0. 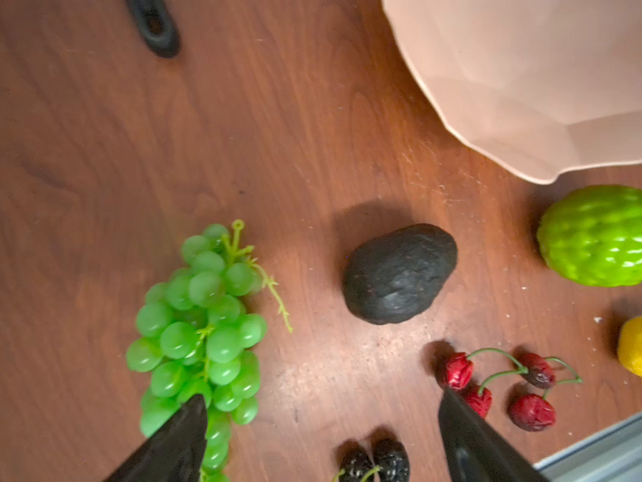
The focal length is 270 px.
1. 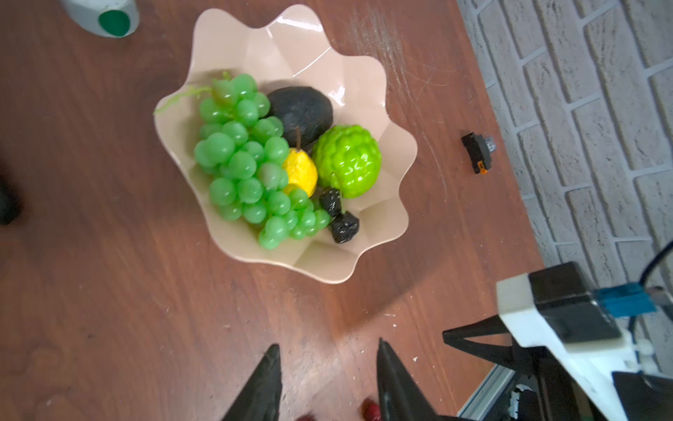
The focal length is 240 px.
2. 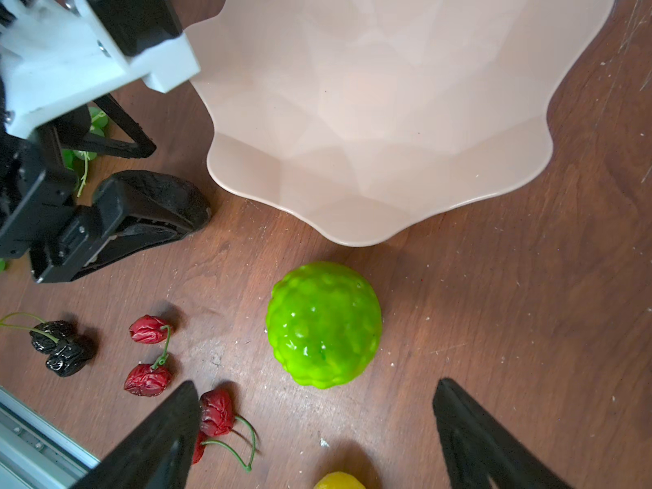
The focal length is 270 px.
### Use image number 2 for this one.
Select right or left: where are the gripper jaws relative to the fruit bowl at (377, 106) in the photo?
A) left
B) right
A)

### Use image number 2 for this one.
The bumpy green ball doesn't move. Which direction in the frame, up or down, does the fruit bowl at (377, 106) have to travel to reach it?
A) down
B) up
A)

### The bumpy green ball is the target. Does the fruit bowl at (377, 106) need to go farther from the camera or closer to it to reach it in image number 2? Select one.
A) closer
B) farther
A)

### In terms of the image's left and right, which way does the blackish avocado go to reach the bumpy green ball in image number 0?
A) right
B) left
A)

